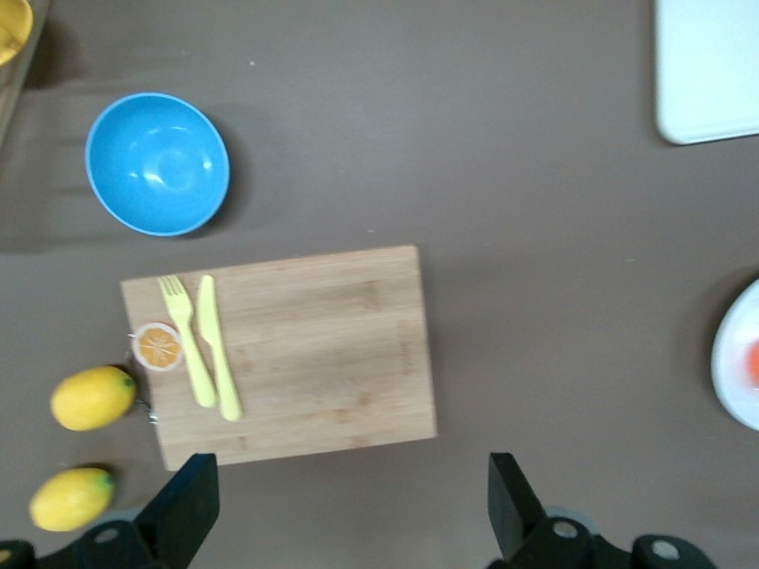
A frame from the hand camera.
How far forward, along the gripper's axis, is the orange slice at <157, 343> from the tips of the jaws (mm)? Moving straight along its axis, the tool tip reaches the level of the orange slice at <157, 343> after 350 millimeters.
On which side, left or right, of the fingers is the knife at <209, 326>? The knife at <209, 326> lies to the gripper's left.
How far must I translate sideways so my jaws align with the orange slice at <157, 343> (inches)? The side offset from the fingertips to the orange slice at <157, 343> works out to 10 inches left.
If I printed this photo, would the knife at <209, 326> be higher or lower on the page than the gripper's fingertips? In the photo, the knife at <209, 326> appears higher than the gripper's fingertips.
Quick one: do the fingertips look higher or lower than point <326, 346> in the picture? The fingertips are lower in the picture.
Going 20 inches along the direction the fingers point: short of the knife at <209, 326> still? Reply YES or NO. NO
